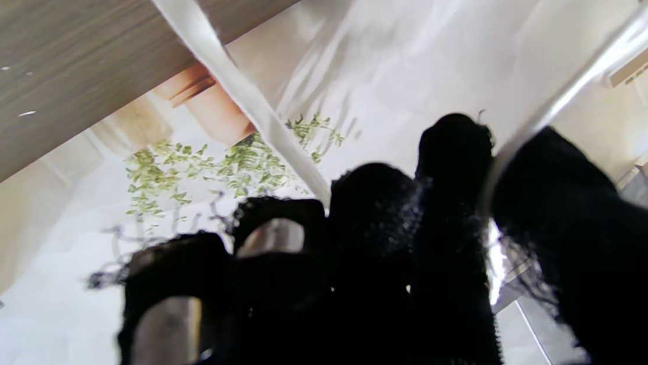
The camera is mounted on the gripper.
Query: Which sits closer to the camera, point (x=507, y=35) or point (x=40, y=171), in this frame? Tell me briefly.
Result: That's point (x=40, y=171).
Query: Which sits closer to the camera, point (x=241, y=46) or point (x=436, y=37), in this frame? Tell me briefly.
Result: That's point (x=241, y=46).
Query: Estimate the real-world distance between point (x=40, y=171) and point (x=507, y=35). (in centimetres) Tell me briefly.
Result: About 66.4 cm apart.
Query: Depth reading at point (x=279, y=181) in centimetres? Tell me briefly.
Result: 46.0 cm from the camera.
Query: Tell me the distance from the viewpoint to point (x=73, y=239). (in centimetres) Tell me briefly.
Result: It's about 39.9 cm away.
